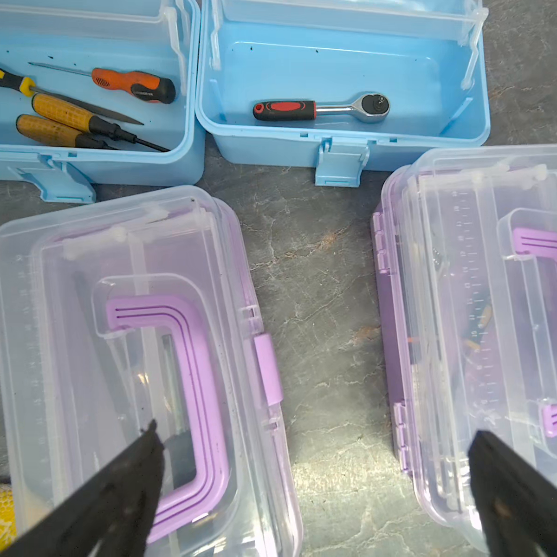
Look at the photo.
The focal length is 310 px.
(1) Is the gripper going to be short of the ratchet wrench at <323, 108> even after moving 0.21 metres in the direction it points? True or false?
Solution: true
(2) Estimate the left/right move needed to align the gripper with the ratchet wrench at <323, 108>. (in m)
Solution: Looks like 0.02 metres right.
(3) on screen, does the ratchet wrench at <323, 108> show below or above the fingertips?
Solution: The ratchet wrench at <323, 108> appears above the fingertips in the frame.
